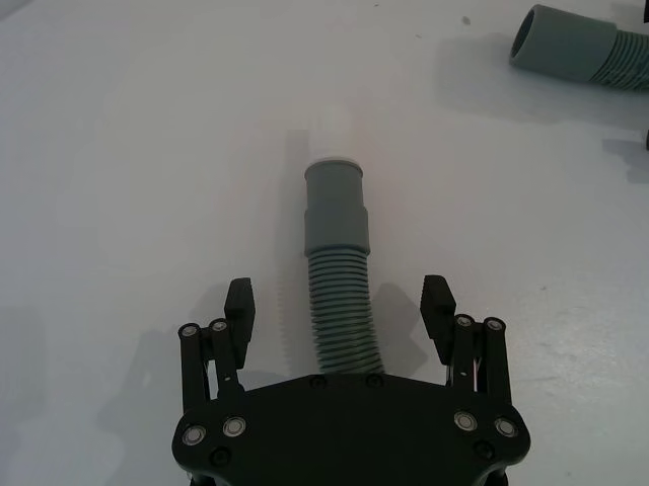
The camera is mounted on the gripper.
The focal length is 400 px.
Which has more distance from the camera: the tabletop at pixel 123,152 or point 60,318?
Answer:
tabletop at pixel 123,152
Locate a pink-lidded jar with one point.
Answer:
no pink-lidded jar visible
